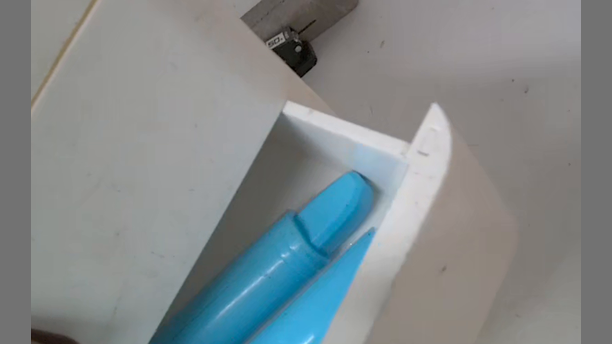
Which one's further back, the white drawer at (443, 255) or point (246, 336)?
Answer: point (246, 336)
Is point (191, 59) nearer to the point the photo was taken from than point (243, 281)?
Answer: Yes
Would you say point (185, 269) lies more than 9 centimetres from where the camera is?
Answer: Yes
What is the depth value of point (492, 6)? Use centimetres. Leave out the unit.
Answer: 35.2
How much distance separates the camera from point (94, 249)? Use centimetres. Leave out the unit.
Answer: 16.3
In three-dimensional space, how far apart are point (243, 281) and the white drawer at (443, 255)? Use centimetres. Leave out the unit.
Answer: 11.0
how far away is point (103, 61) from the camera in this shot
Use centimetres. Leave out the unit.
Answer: 14.7
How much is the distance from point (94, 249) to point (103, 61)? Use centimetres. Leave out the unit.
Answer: 6.0
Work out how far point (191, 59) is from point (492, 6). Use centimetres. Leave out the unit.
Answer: 27.2
